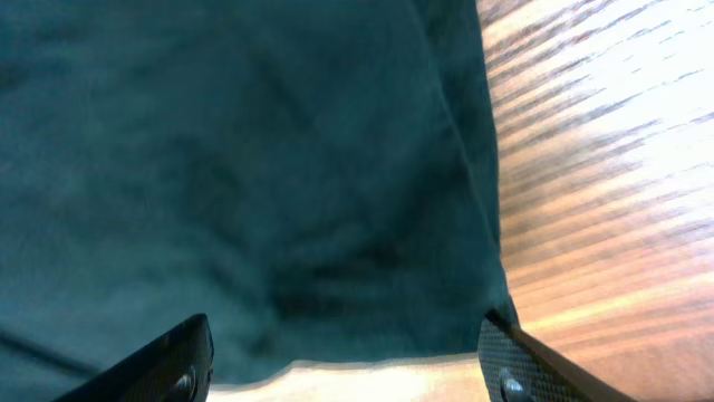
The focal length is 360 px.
Does reaching the cloth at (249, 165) mean moving the hand left or right?
=> left
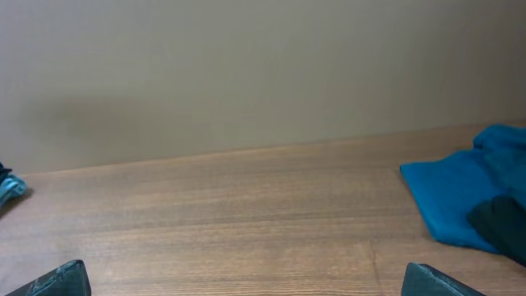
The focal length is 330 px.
Does reaching the black cloth at (504, 223) mean moving the hand left or right?
=> right
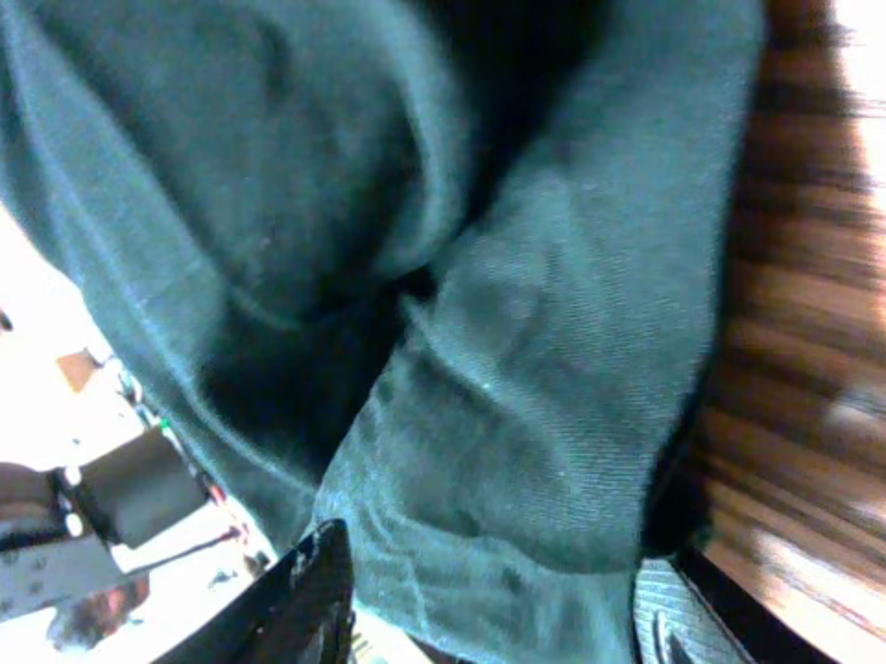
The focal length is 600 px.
Does reaching the black cloth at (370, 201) mean moving the hand left or right?
=> left
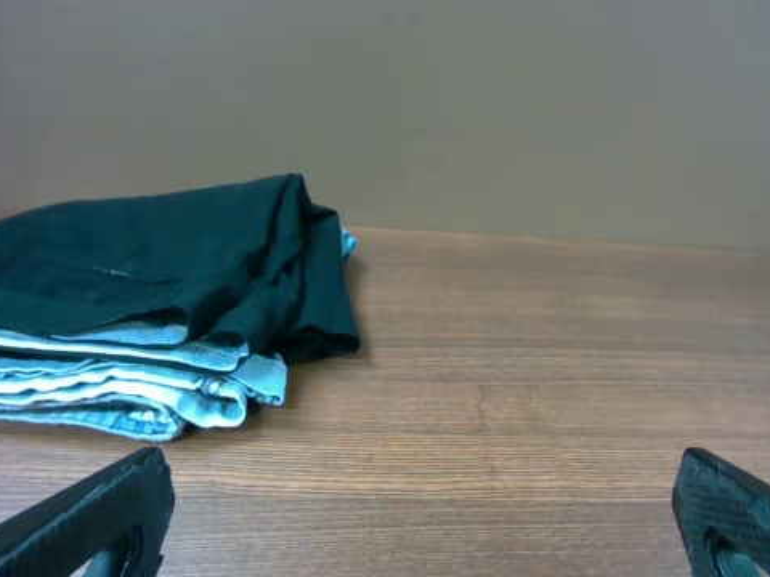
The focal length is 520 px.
Does reaching the black cloth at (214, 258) mean moving the hand left or right?
=> left
